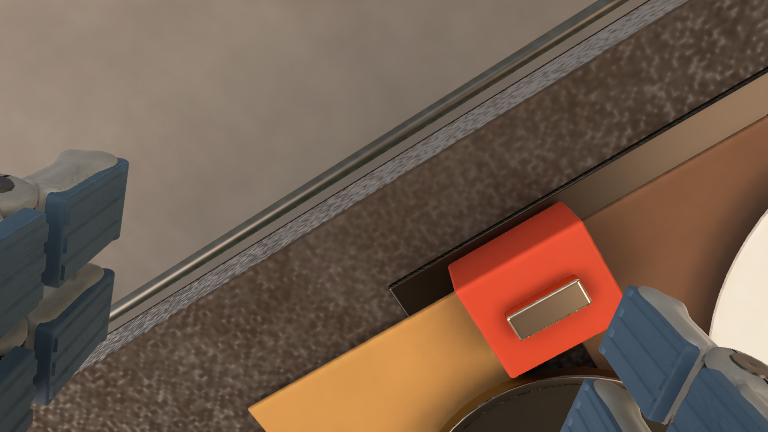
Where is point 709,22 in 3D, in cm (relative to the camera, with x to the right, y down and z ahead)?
(15.9, -9.4, 29.1)

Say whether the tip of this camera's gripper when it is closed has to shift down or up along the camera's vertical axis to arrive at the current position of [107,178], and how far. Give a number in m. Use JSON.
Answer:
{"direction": "up", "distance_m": 0.031}

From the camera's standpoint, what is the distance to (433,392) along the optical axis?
0.35 m

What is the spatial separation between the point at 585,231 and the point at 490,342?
73 millimetres

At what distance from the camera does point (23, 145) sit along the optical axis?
3.523ft

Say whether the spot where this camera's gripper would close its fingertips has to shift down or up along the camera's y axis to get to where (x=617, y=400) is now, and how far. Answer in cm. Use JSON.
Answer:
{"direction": "down", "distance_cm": 2.2}

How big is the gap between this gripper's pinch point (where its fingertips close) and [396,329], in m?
0.19

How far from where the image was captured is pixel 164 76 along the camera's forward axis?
3.405ft

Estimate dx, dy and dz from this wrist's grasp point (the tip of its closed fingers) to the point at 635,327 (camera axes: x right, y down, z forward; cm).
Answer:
(6.3, 0.3, -0.9)

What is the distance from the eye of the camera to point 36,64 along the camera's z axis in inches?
40.56

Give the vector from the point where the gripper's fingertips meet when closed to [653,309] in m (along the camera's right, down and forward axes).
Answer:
(0.065, -0.002, -0.013)

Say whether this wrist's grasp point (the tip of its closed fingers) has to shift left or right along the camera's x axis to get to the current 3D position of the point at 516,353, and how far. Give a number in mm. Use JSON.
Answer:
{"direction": "right", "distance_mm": 72}

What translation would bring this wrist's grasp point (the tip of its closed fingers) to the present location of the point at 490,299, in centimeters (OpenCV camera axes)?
(5.7, 1.8, 14.7)

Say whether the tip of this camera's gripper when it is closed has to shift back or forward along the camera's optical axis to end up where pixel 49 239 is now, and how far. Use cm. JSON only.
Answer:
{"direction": "back", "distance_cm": 3.8}

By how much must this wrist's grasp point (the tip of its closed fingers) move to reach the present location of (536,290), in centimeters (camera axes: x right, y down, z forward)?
(8.0, 1.3, 14.6)

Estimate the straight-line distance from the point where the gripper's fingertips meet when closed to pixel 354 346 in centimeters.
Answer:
20.5

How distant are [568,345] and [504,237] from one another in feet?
0.21

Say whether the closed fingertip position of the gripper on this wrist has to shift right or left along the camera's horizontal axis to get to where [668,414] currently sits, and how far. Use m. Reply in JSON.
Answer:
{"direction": "right", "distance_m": 0.065}

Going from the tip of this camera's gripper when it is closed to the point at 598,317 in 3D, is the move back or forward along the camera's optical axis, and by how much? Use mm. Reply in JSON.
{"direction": "forward", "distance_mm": 151}

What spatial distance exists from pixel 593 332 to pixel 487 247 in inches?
2.66
